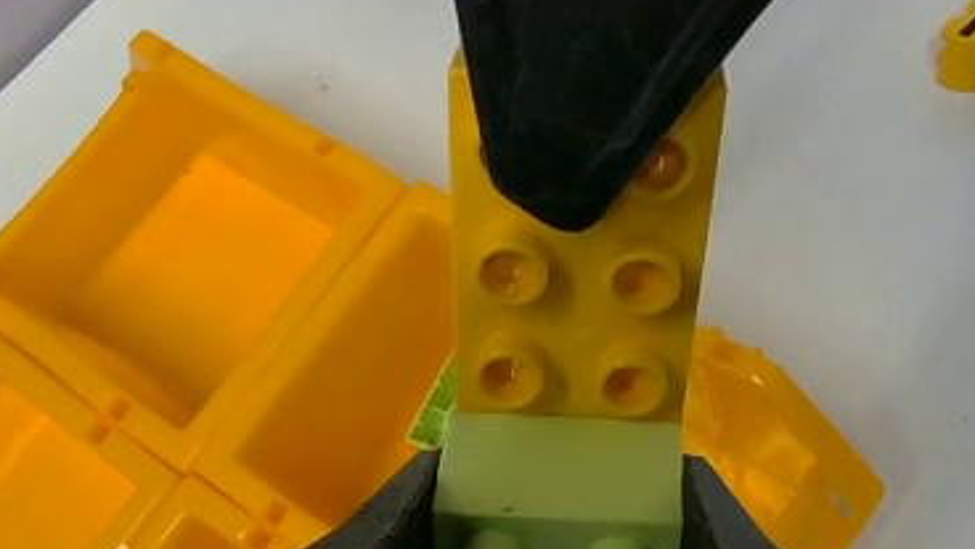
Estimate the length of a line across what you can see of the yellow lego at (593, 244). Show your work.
Real size ≈ 3.0 cm
Edges: (455, 235), (704, 252)
Size in the image = √((704 − 455)² + (252 − 235)²) = 250 px
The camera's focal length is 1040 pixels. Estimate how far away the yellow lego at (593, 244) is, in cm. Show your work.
Depth = focal length × real size / size in the image = 1040 × 3.0 / 250 = 12.5 cm
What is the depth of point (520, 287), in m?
0.13
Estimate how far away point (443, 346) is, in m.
0.39
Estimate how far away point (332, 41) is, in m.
0.48
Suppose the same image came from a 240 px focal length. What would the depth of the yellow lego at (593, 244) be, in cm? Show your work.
Depth = focal length × real size / size in the image = 240 × 3.0 / 250 = 2.9 cm
